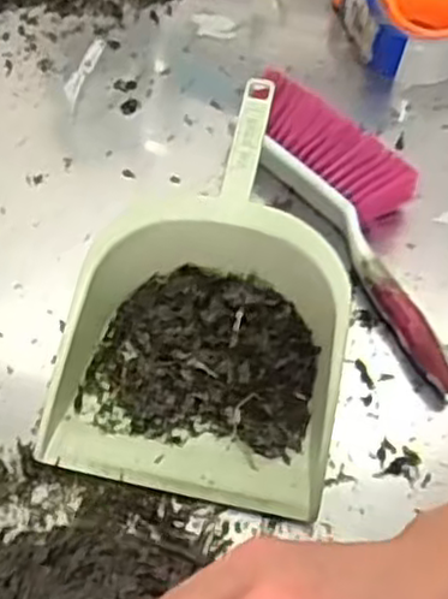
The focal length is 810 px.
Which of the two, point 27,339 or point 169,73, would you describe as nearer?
point 27,339

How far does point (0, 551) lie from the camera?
0.329 m

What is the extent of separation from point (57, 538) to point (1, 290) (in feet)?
1.371

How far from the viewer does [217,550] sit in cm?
60.2

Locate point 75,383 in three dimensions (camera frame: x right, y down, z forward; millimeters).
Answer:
(-123, 69, 658)

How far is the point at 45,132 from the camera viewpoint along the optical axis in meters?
0.838

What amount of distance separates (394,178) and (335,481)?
28.4 cm

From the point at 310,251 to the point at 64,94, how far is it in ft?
1.250

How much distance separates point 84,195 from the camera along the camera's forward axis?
80.0 centimetres

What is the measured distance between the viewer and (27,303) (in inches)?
28.06

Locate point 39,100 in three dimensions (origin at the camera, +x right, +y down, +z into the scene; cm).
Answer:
(-19.8, -21.0, 86.7)

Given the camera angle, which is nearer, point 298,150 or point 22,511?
point 22,511

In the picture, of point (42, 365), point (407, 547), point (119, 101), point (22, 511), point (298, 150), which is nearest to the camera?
point (407, 547)

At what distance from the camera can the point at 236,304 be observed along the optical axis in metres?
0.684

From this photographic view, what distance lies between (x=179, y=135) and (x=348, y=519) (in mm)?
431

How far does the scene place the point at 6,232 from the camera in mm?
759

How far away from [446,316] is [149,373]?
266 mm

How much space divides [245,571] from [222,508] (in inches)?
14.02

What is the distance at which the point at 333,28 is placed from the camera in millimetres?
974

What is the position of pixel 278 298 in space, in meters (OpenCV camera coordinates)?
(0.044, 0.001, 0.695)

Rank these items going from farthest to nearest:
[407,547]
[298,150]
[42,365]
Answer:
[298,150] → [42,365] → [407,547]

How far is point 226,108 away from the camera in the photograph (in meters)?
0.874
